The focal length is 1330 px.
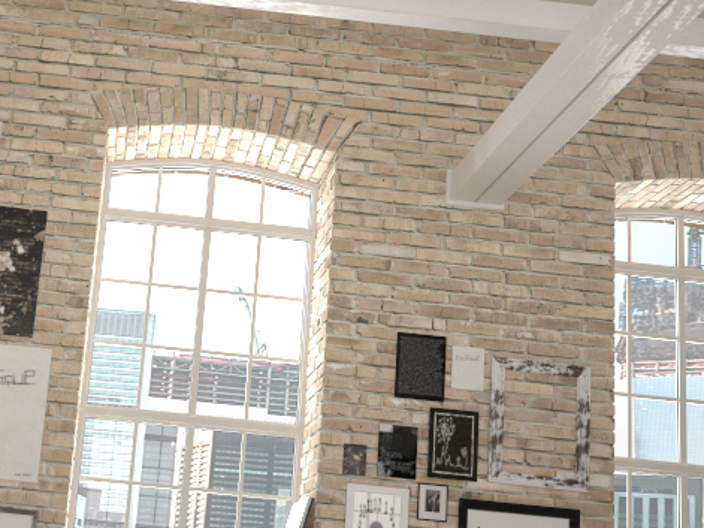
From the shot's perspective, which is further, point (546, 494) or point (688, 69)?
point (688, 69)

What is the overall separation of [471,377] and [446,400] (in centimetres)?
21

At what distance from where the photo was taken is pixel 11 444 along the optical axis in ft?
24.5

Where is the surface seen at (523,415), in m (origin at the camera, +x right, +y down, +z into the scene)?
(1.00, 0.90, 8.16)

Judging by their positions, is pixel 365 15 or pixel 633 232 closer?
pixel 365 15

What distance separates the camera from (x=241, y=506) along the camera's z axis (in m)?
8.37

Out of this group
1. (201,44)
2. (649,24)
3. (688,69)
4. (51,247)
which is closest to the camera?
(649,24)

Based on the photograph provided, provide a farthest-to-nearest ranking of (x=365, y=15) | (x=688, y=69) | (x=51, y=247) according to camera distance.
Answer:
(x=688, y=69), (x=51, y=247), (x=365, y=15)

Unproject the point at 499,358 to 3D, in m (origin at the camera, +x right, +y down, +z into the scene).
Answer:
(0.87, 0.56, 8.18)

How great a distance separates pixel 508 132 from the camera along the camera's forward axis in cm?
727

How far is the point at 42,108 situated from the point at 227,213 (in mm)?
1475

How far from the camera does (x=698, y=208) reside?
936cm

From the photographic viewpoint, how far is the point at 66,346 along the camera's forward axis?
7711mm

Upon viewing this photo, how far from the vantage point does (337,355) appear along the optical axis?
26.3 feet

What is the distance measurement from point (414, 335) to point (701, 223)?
8.18 feet

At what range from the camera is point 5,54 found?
8.08 meters

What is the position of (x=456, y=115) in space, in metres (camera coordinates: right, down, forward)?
(0.64, -0.93, 8.56)

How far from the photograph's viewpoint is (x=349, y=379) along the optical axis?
7.99m

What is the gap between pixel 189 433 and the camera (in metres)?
8.40

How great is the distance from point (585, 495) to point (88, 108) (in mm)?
3767

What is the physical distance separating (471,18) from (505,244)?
5.36 ft

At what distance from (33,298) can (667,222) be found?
4357 millimetres

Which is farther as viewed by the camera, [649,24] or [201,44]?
[201,44]
